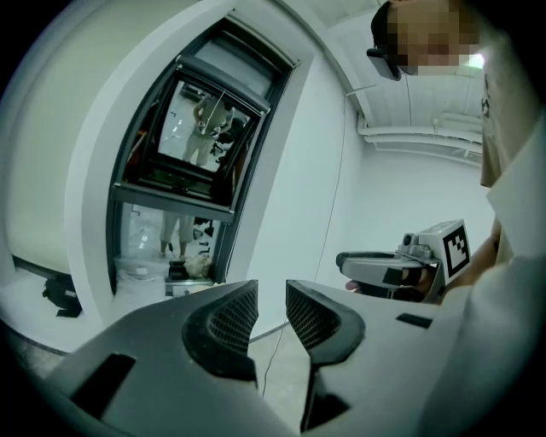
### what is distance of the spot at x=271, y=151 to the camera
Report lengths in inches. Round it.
Roughly 30 inches.

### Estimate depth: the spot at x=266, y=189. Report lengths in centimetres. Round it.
73 centimetres.

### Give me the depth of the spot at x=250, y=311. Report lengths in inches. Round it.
About 4 inches.

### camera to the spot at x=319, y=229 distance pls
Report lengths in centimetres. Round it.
I'd estimate 110 centimetres.

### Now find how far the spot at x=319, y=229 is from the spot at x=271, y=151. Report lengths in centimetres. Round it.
Roughly 75 centimetres.

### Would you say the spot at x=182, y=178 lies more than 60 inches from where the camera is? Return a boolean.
False

